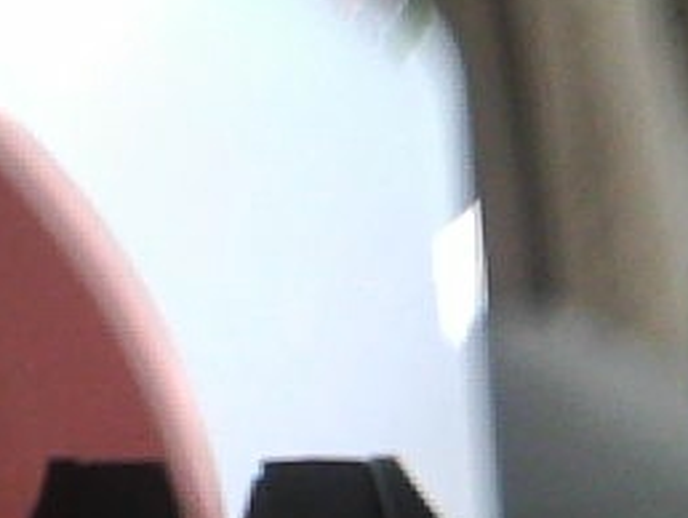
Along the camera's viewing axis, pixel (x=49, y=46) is 0.55 m out.
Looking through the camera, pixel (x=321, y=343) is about 0.66 m away.
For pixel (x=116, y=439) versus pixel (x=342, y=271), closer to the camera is pixel (x=116, y=439).
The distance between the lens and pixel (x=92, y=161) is 0.55 m.
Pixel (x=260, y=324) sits 0.62 m from the camera.
